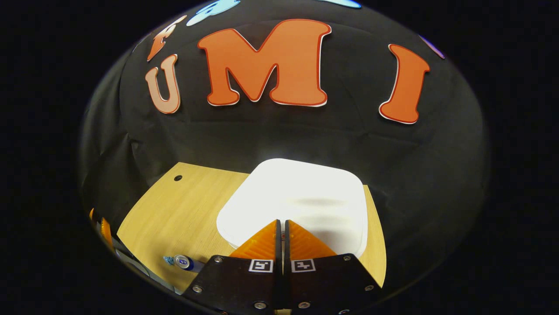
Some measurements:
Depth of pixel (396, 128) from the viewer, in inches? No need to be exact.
12 in
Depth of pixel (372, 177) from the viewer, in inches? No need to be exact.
19 in
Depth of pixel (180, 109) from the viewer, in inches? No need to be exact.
16 in
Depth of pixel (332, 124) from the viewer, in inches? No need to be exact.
14 in
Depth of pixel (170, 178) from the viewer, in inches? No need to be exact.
23 in
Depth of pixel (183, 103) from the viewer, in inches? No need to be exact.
15 in
